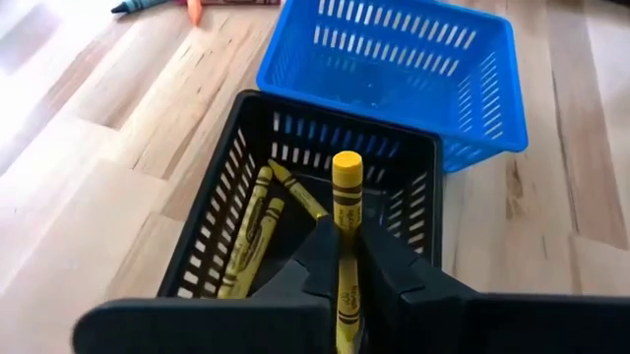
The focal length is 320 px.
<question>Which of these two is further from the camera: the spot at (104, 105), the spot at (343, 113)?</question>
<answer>The spot at (104, 105).</answer>
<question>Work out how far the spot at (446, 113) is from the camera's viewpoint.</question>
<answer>25.2 centimetres.</answer>
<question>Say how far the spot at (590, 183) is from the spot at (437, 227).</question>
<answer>17.7 centimetres.</answer>
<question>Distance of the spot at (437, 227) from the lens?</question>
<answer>14.8 centimetres.</answer>
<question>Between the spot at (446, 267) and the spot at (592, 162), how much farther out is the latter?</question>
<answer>5.2 centimetres.</answer>
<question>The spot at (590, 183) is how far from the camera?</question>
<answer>23.9 centimetres.</answer>
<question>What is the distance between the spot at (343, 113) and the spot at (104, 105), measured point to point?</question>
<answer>16.8 centimetres.</answer>
